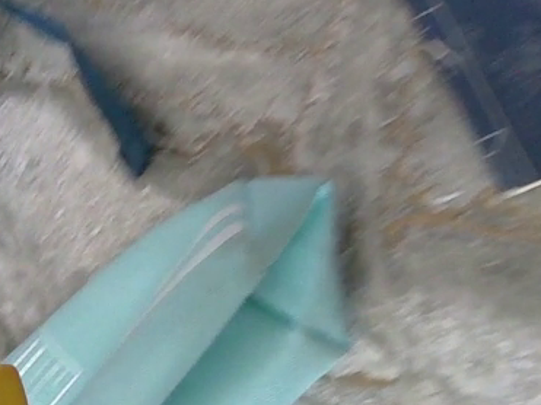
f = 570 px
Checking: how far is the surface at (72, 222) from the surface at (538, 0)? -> 20.5 centimetres
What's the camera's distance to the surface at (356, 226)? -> 20.2 centimetres
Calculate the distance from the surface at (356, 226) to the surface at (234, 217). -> 5.7 centimetres
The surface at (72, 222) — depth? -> 25.7 centimetres
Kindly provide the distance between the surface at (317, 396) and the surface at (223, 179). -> 8.8 centimetres
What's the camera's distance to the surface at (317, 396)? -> 20.1 centimetres
